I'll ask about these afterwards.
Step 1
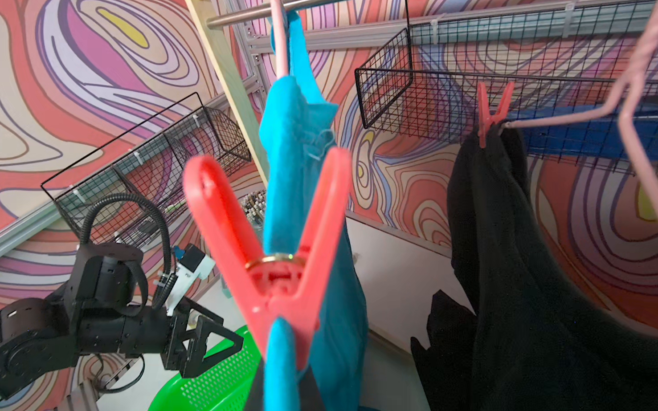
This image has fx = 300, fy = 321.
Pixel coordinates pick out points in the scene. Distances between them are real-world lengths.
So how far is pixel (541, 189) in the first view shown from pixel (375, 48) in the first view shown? ~0.370 m.
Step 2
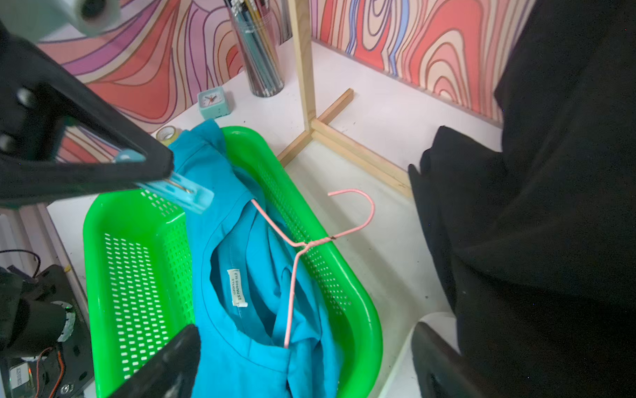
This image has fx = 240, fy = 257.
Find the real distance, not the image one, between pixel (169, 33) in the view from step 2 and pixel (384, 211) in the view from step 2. ~0.574 m.
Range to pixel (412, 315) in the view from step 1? ~0.640 m.
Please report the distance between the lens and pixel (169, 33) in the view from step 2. ~0.503 m.
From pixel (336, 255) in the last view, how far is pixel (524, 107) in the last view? ~0.252 m.
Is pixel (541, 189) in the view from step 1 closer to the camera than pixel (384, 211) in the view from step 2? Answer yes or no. No.
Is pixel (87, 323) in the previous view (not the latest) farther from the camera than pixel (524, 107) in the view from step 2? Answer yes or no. Yes.
